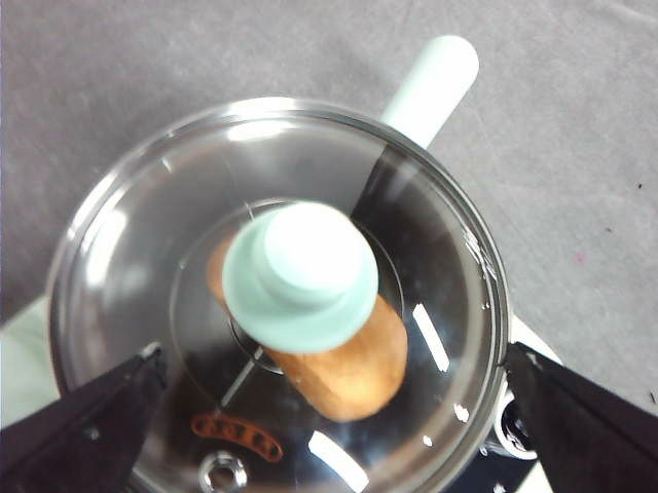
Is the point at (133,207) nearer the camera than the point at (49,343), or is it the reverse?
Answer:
The point at (49,343)
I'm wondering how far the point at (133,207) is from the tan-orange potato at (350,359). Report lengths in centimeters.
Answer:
~9.8 cm
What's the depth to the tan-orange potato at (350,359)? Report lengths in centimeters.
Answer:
~16.9 cm
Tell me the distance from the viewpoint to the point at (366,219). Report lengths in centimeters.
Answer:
~21.3 cm
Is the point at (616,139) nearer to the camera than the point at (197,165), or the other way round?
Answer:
The point at (197,165)
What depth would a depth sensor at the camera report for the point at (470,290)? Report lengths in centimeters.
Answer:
~18.5 cm
